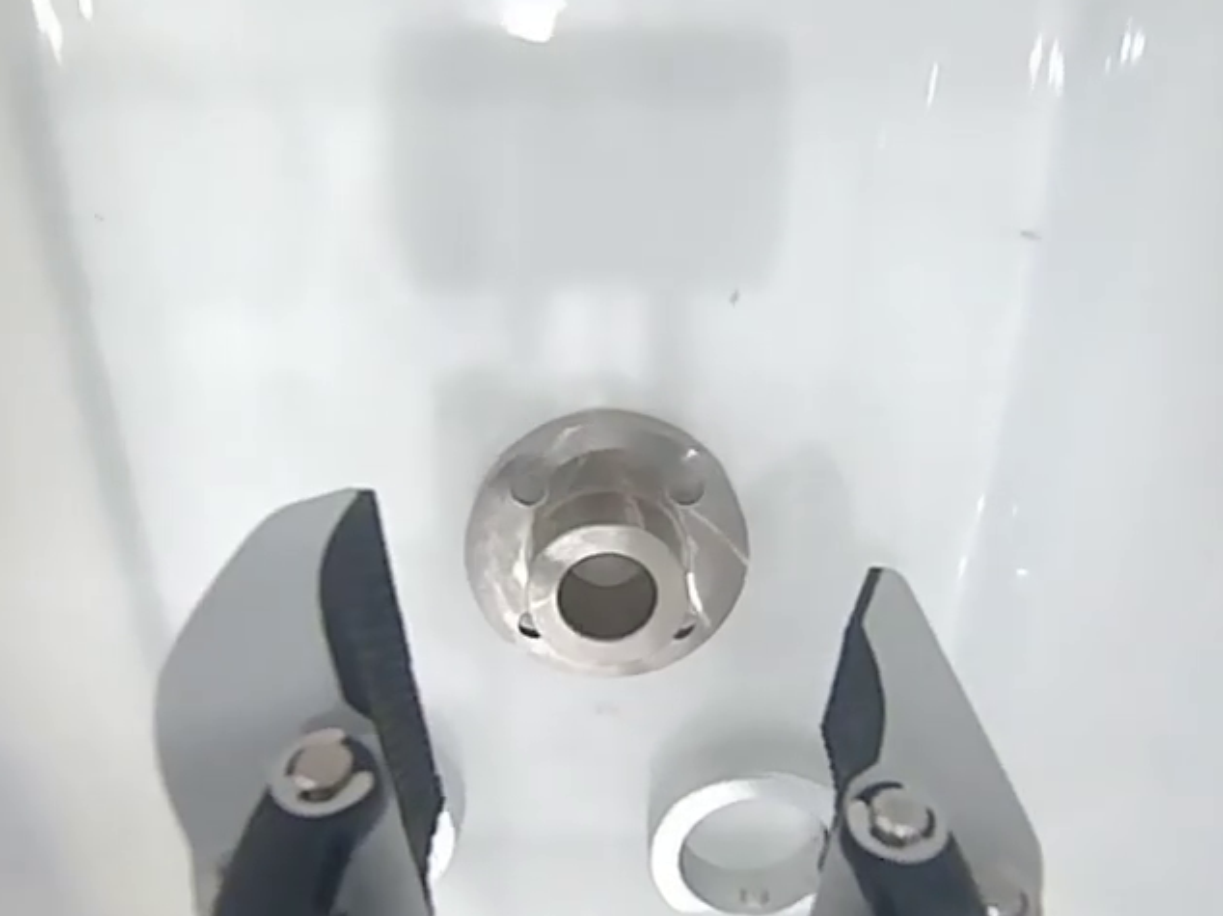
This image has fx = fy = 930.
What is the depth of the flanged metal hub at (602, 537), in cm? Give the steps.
Actual span ≈ 5.4 cm
Edges: (505, 452), (712, 633)
Span in the image = √((712 − 505)² + (633 − 452)²) = 275 px
Depth = focal length × actual span ÷ span in the image = 930 × 5.4 ÷ 275 = 18.3 cm
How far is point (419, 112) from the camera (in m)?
0.157
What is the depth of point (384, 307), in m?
0.172
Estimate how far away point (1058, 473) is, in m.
0.185
